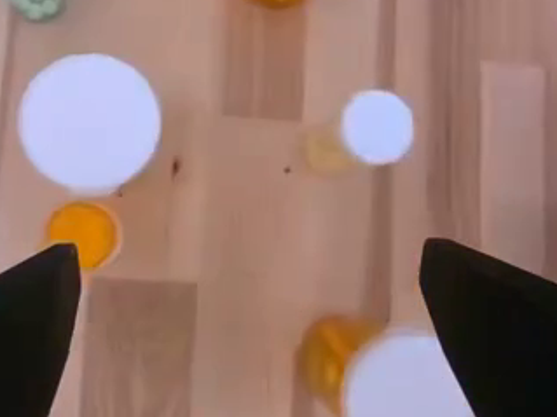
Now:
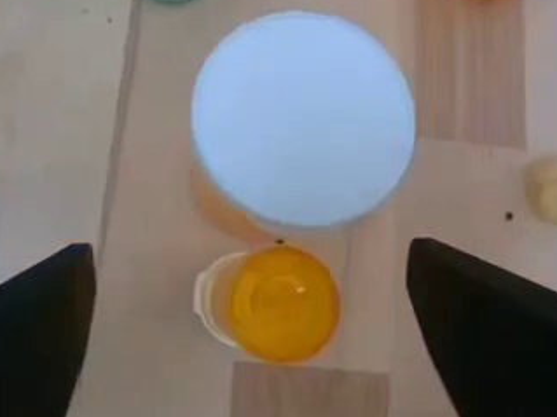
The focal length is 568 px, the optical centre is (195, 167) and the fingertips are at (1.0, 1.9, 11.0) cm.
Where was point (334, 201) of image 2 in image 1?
[107, 175]
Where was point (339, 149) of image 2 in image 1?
[112, 143]
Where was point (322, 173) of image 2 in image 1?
[100, 158]
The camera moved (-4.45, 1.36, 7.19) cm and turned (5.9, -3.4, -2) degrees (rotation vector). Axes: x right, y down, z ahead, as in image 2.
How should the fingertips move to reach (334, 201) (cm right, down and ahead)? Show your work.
In image 1: (107, 175)
Lens distortion: small
Without the rotation = (107, 175) rotated by (-5.9, 3.4, 2) degrees = (140, 231)
Parallax in x = 140 − 334 = -194 px
Pixels from centre = 140 − 195 = -55 px
Depth = (focal length × move right − pixels from centre × move ahead) / parallax = (568 × (-4.45) − (-55) × 7.19) / (-194) = (-2527.6 − (-395.45)) / (-194) = -2132.15 / (-194) = 11.0 cm
Right of the camera = (x − centre x) × depth / focal length = (334 − 195) × 11.0 / 568 = 2.7 cm
Down from the camera = (y − centre y) × depth / focal length = (201 − 167) × 11.0 / 568 = 0.7 cm
From the fingertips = (right, down, depth) − fingertips = (2.7, 0.7, 11.0) − (1.0, 1.9, 11.0) = (1.7, -1.2, 0.0) cm
Would closing now pinch that exact spot? maybe
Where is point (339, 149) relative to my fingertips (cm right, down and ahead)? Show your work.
In image 1: (112, 143)
Lens distortion: small
Without the rotation = (112, 143) rotated by (-5.9, 3.4, 2) degrees = (146, 199)
Parallax in x = 146 − 339 = -193 px
Pixels from centre = 146 − 195 = -49 px
Depth = (focal length × move right − pixels from centre × move ahead) / parallax = (568 × (-4.45) − (-49) × 7.19) / (-193) = (-2527.6 − (-352.31)) / (-193) = -2175.29 / (-193) = 11.3 cm
Right of the camera = (x − centre x) × depth / focal length = (339 − 195) × 11.3 / 568 = 2.9 cm
Down from the camera = (y − centre y) × depth / focal length = (149 − 167) × 11.3 / 568 = -0.4 cm
From the fingertips = (right, down, depth) − fingertips = (2.9, -0.4, 11.3) − (1.0, 1.9, 11.0) = (1.9, -2.3, 0.3) cm
Would closing now pinch that exact spot? no
